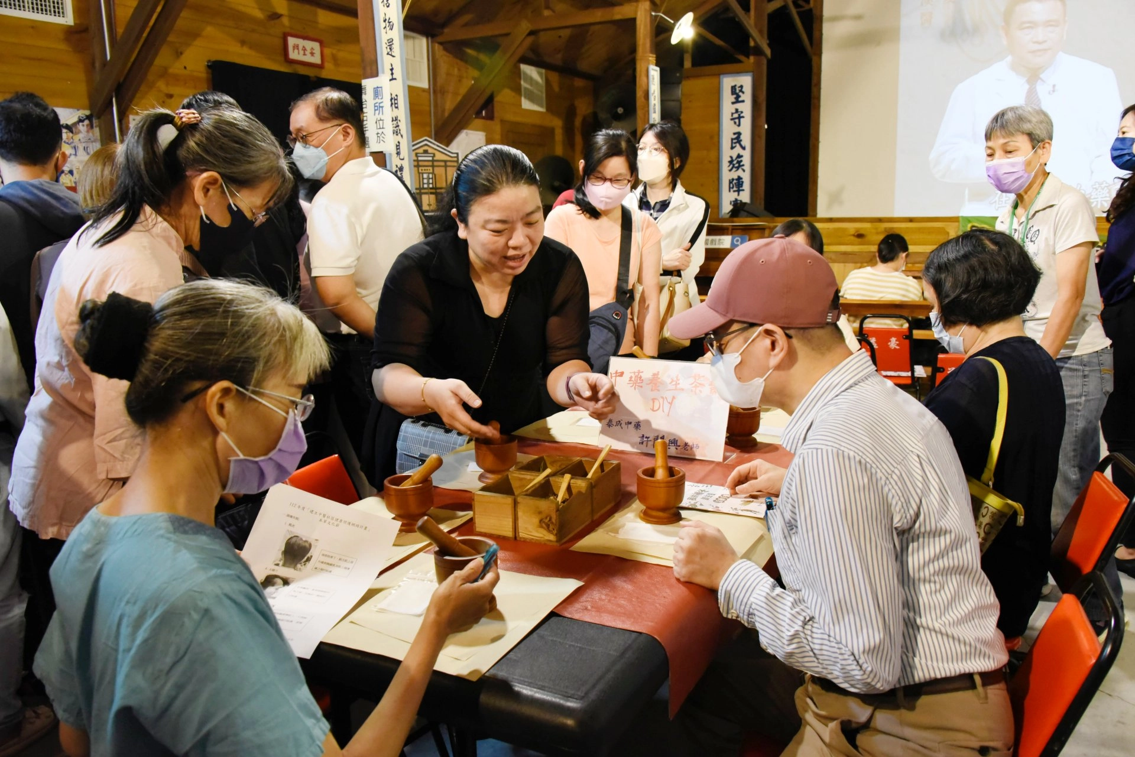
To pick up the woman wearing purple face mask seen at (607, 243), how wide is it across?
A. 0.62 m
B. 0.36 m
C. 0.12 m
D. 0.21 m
B.
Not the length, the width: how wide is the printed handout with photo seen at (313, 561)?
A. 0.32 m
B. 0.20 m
B.
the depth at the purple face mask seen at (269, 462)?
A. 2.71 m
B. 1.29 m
B.
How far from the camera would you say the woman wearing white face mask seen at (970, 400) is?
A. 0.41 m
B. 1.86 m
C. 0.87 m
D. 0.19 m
B.
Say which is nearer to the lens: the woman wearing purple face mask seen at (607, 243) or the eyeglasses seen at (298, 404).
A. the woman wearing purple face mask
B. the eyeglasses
B.
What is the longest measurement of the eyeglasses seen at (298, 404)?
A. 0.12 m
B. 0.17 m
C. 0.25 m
B.
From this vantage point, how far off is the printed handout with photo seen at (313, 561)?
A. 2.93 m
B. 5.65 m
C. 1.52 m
C.
